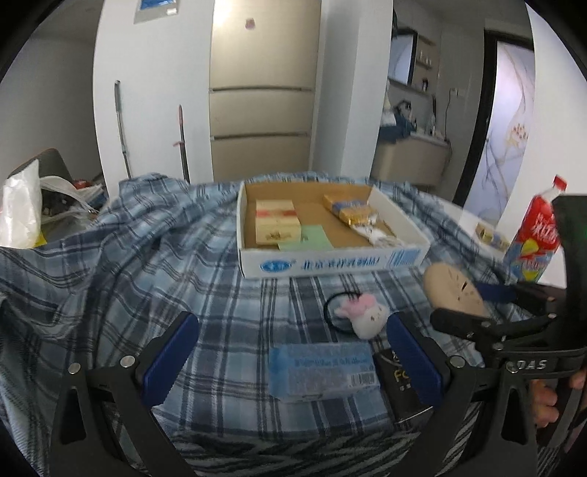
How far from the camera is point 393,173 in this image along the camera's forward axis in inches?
57.37

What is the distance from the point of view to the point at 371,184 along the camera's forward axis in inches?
17.06

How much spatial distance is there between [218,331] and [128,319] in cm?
10.0

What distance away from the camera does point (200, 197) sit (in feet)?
1.26

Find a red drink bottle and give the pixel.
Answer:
[539,235]

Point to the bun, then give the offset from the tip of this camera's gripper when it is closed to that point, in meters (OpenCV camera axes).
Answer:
(448, 290), offset (0.121, -0.001, 0.013)

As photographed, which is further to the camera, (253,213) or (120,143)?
(120,143)

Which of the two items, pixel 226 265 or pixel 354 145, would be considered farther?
pixel 354 145

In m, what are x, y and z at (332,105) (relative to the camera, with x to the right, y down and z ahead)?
(0.263, -0.950, 1.284)

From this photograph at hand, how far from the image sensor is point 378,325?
0.592ft

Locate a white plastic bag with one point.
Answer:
(22,209)

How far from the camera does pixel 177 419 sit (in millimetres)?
112

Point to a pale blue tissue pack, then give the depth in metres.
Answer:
(319,371), 0.142 metres

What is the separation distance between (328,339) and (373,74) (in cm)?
144.4

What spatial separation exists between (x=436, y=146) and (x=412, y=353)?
73.75 inches

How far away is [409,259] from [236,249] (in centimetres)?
22.7

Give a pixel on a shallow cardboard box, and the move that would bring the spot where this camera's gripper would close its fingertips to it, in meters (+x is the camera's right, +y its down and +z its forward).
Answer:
(330, 262), offset (0.041, -0.018, 0.112)

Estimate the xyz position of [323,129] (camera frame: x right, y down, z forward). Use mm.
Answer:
(219, -858, 1478)

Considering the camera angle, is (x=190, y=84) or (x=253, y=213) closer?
(x=253, y=213)

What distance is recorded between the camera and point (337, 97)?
120.9cm

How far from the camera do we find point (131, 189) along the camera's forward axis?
0.33 meters

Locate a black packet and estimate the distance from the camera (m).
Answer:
(396, 382), 0.138 m

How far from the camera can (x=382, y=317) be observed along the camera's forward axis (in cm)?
18.6
